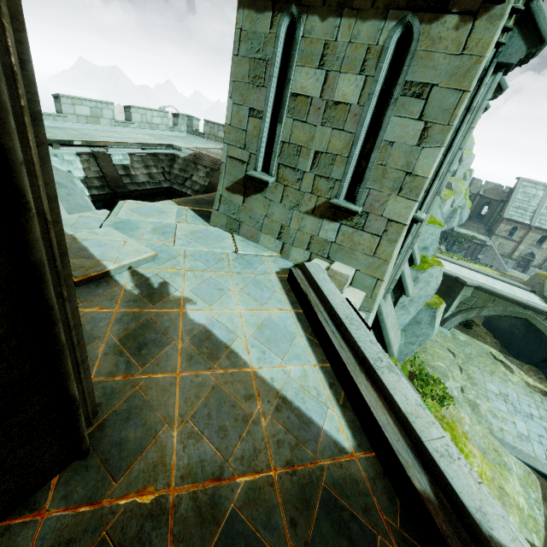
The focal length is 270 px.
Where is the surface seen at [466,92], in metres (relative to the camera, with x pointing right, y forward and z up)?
(2.24, 3.18, 2.10)

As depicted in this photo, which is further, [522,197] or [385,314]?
[522,197]

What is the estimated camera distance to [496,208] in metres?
48.1

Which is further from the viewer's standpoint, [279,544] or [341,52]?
[341,52]

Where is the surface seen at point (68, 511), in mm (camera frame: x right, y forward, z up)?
(-1226, 1639, -1426)

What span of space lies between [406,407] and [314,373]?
905mm

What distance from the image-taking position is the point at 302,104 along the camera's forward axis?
412 cm

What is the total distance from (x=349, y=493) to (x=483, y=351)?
1053 inches

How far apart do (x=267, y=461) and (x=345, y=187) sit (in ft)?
12.1

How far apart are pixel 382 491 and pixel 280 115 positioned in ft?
15.6

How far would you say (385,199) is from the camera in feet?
13.1

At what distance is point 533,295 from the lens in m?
22.3

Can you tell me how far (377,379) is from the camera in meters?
2.62

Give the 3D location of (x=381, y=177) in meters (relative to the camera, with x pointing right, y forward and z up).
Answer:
(1.55, 3.92, 1.38)

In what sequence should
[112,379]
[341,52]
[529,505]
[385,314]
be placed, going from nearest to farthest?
[112,379], [341,52], [385,314], [529,505]

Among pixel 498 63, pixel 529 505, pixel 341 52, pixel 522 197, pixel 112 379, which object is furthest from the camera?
pixel 522 197

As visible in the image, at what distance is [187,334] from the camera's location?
3027 millimetres

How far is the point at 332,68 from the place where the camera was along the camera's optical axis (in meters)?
3.77

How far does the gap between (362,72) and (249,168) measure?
224 cm

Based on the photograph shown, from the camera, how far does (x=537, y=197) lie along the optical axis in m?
43.4

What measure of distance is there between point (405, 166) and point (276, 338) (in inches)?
114

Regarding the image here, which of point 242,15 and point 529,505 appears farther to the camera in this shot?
point 529,505

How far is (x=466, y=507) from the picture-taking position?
5.82 ft
